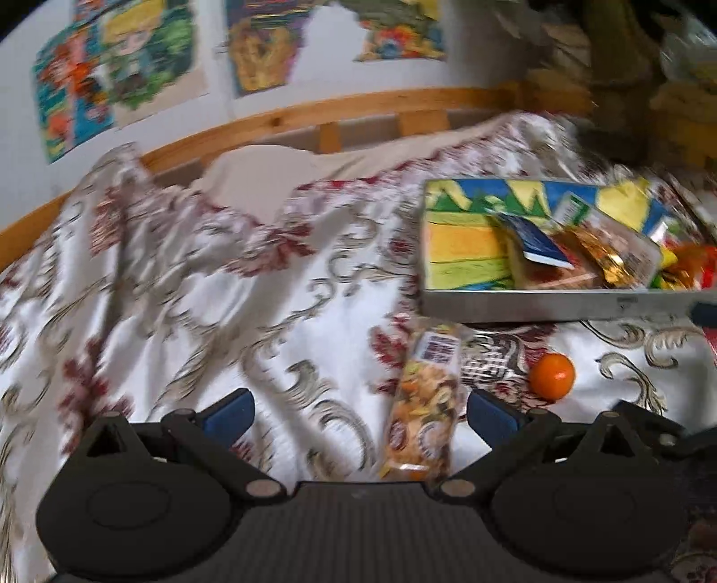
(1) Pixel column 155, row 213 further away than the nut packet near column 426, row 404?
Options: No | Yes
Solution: Yes
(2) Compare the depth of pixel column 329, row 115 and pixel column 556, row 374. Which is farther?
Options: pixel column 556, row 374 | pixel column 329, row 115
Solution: pixel column 329, row 115
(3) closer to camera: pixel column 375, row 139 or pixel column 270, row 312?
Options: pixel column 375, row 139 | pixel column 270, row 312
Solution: pixel column 270, row 312
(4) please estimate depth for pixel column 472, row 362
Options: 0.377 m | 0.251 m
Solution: 0.251 m
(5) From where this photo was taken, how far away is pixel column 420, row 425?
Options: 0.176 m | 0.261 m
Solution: 0.176 m
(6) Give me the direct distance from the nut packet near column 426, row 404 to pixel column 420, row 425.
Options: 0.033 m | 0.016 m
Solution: 0.016 m
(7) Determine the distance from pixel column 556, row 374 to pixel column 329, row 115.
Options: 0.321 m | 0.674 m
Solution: 0.674 m
